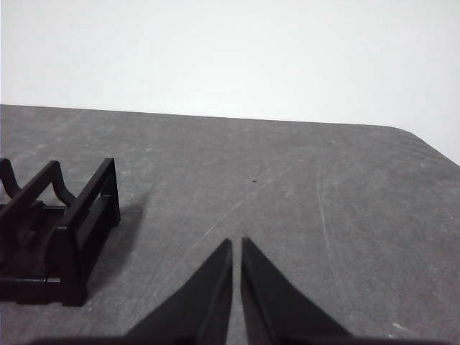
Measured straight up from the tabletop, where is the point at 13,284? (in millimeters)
18 millimeters
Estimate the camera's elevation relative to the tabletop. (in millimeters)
228 millimeters
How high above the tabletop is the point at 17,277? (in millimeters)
23 millimeters
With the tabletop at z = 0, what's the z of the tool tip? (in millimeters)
146 millimeters
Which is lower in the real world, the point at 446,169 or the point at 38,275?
The point at 446,169
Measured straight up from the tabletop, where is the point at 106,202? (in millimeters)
40 millimeters
